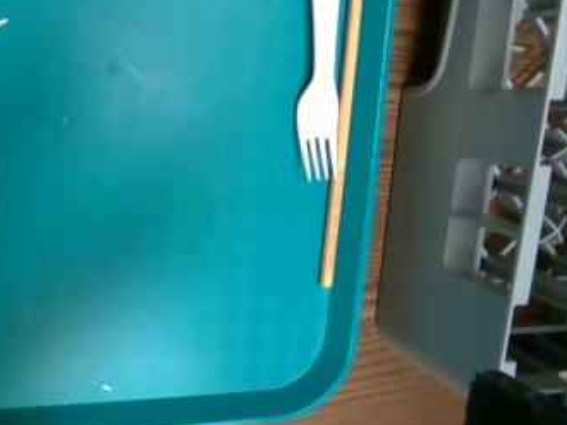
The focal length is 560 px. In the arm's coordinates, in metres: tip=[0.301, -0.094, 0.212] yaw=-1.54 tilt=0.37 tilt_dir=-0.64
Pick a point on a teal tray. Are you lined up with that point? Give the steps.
Teal tray: at (42, 40)
Spot straight below the gripper: (107, 188)
Gap right in the image ≈ -0.032 m
Gap up in the image ≈ 0.077 m
Image right, in the arm's axes = (cos(yaw), sin(yaw)) = (cos(-1.54), sin(-1.54)) = (0.031, -1.000)
Image up, in the arm's axes = (-sin(yaw), cos(yaw)) = (1.000, 0.031)
Move = gap right × image right + gap up × image up = -0.032 × (0.031, -1.000) + 0.077 × (1.000, 0.031) = (0.076, 0.034) m
Target = tip + move = (0.301, -0.094) + (0.076, 0.034) = (0.377, -0.060) m
Distance to move = √(0.076² + 0.034²) = 0.083 m
Lined up (within 0.02 m)? 0.083 ≥ 0.02, so no
